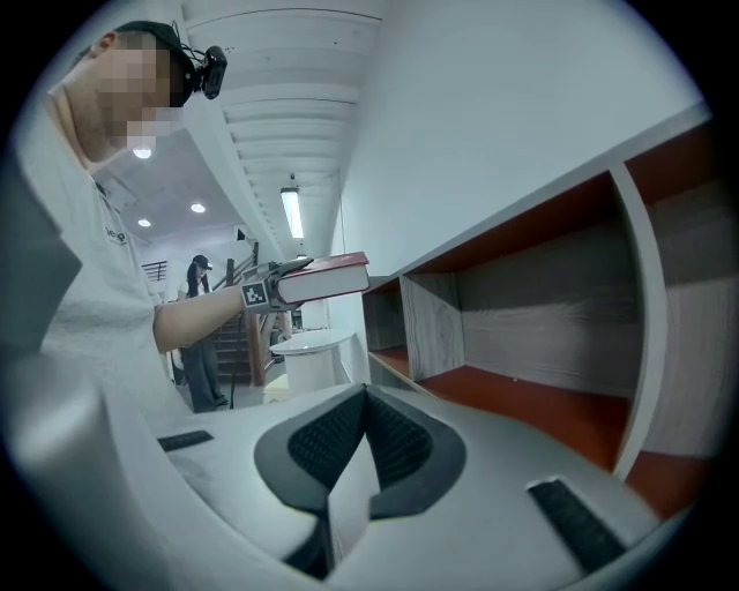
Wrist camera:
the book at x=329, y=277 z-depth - 35.7 centimetres
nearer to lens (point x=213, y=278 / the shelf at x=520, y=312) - the shelf at x=520, y=312
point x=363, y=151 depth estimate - 89.0 centimetres
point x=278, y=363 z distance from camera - 307.8 centimetres
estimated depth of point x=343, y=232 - 163.4 centimetres
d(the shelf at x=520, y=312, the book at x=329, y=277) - 34.6 centimetres
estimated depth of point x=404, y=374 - 32.9 centimetres
